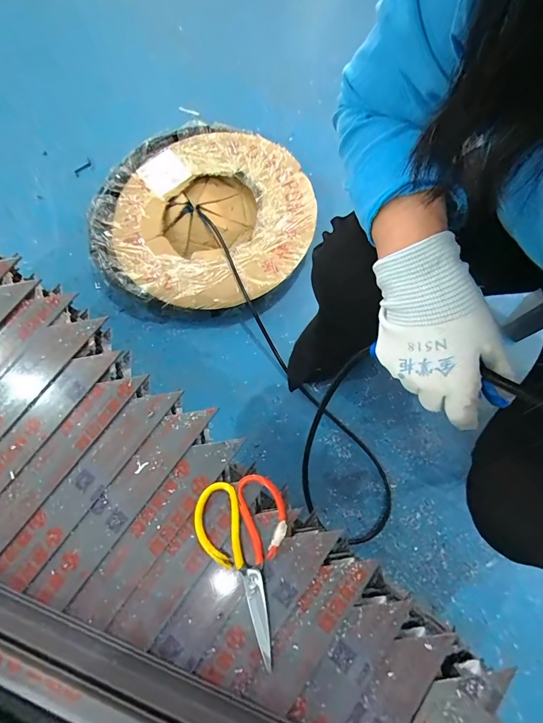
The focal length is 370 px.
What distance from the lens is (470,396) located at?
0.267 metres

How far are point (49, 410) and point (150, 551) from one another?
0.788 ft

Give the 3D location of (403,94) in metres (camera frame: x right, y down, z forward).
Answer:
(0.103, -0.208, 0.284)

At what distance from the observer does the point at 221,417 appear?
0.779 metres

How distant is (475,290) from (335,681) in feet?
1.504

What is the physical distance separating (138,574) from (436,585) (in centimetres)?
54.2

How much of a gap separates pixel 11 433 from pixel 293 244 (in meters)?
0.616

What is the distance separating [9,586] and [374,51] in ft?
2.261

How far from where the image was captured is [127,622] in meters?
0.443

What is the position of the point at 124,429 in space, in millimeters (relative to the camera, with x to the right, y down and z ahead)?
(-205, 94, 510)

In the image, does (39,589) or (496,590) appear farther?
(496,590)

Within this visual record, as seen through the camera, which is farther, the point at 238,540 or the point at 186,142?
the point at 186,142

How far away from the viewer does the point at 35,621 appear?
1.456 ft

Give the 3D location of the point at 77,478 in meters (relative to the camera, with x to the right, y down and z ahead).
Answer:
(-0.262, 0.157, 0.493)

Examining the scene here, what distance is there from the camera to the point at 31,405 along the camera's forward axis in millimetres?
521

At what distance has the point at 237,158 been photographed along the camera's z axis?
0.878m

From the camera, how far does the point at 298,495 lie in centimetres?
72.4

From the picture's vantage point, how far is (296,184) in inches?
33.12

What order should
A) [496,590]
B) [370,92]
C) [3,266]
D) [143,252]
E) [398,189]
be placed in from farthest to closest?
[143,252] > [496,590] > [3,266] > [370,92] > [398,189]

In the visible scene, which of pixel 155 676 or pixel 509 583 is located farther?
pixel 509 583

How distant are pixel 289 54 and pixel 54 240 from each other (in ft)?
2.681

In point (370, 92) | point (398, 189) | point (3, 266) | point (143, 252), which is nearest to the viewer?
point (398, 189)

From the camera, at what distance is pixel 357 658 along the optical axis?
42.8 cm
